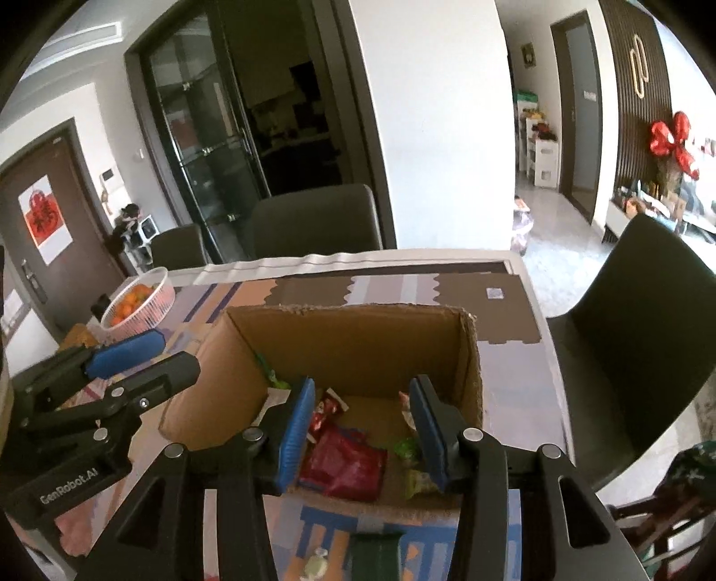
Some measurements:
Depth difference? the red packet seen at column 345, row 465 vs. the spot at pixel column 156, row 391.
It's 14.7 centimetres deeper.

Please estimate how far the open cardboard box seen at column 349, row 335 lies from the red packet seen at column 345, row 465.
13.5 centimetres

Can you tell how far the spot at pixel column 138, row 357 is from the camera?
12.9 centimetres or so.

